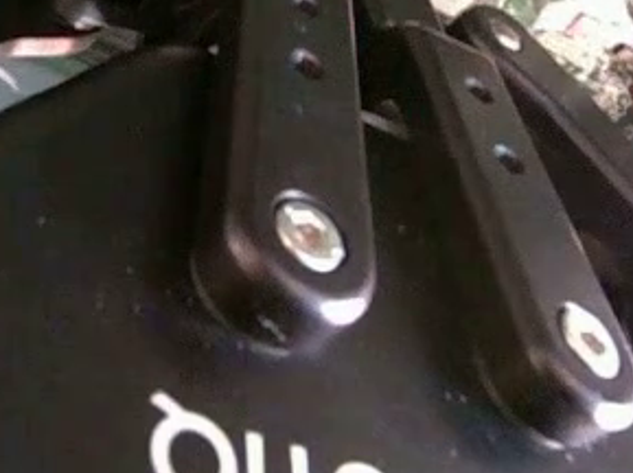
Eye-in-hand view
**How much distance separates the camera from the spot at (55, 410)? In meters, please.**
approx. 0.062m

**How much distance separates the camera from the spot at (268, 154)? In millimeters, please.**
approx. 83mm

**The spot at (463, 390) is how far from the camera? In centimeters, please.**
approx. 8.5cm

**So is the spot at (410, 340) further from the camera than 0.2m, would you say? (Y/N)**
N

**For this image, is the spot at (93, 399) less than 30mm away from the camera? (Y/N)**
N

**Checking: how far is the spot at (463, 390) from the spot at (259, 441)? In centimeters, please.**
approx. 2.3cm

